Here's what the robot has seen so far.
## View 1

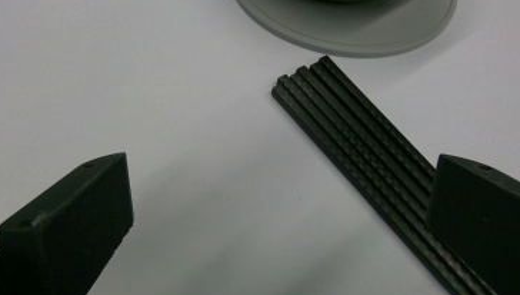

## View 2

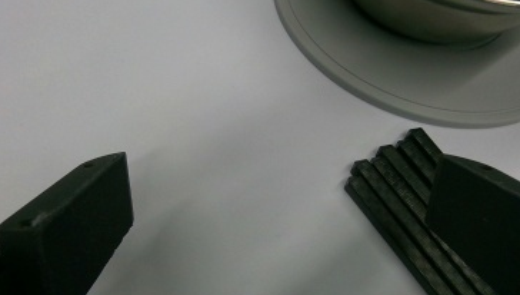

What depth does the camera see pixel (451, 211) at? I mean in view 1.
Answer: around 8.2 cm
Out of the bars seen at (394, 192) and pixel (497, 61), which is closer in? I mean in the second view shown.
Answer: the bars seen at (394, 192)
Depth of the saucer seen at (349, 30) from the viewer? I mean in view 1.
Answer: around 18.8 cm
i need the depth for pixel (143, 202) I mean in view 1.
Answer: around 13.6 cm
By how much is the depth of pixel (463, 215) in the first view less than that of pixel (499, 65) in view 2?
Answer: 6.5 cm
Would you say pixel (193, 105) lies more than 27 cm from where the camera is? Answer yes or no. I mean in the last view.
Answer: no
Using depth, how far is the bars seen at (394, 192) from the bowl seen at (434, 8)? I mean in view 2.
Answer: around 7.0 cm
